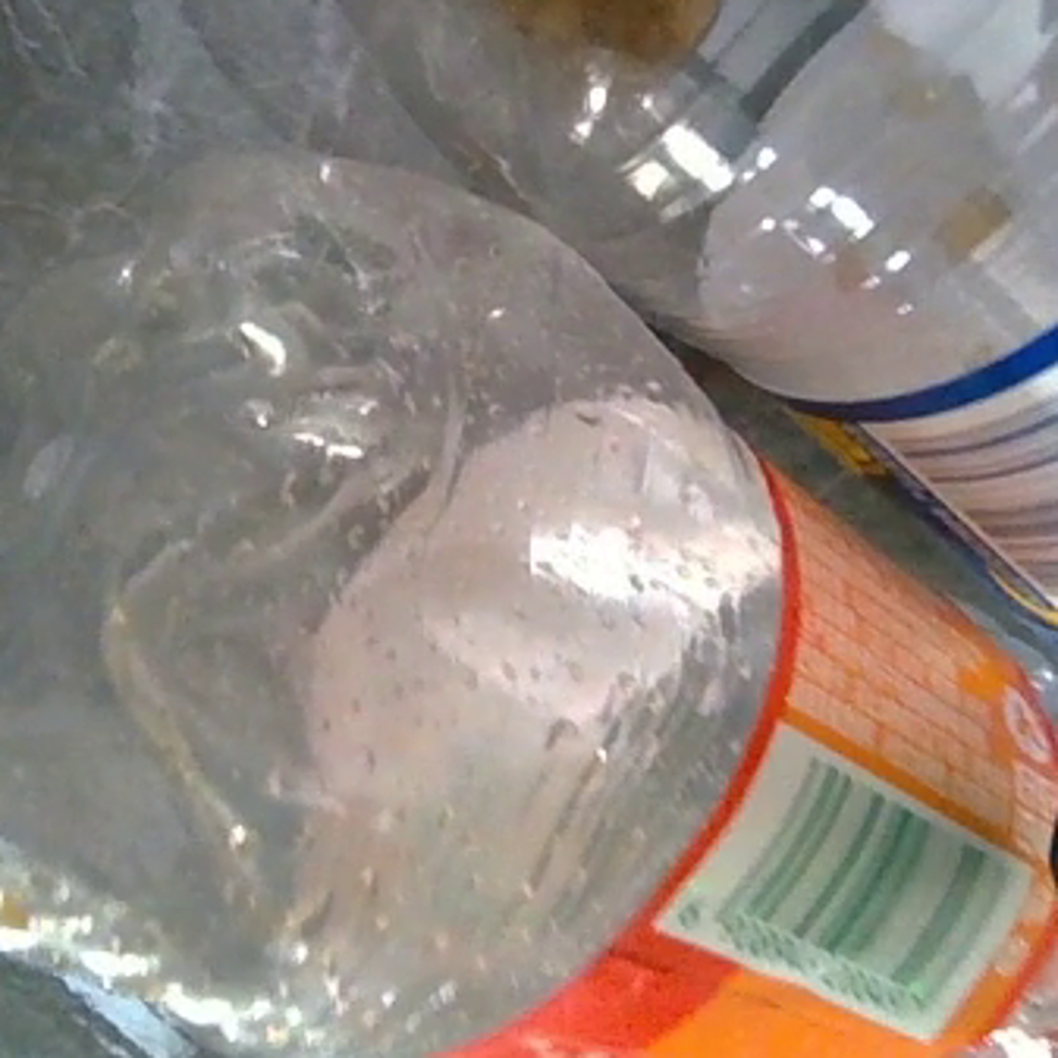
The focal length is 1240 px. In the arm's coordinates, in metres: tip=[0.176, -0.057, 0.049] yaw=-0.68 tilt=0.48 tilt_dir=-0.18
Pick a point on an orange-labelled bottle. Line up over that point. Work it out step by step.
Orange-labelled bottle: pixel (431, 726)
Spot straight below the gripper: (493, 808)
Gap right in the picture: about -0.007 m
Gap up in the picture: about 0.012 m
Picture right, in the arm's axes = (cos(yaw), sin(yaw)) = (cos(-0.68), sin(-0.68)) = (0.778, -0.629)
Picture up, in the arm's axes = (-sin(yaw), cos(yaw)) = (0.629, 0.778)
Move = gap right * picture right + gap up * picture up = -0.007 * (0.778, -0.629) + 0.012 * (0.629, 0.778) = (0.002, 0.014) m
New position = tip + move = (0.176, -0.057) + (0.002, 0.014) = (0.178, -0.043) m
Length of the move = sqrt(0.002^2 + 0.014^2) = 0.014 m
Lined up before the move (within 0.02 m)? 0.014 < 0.02, so yes
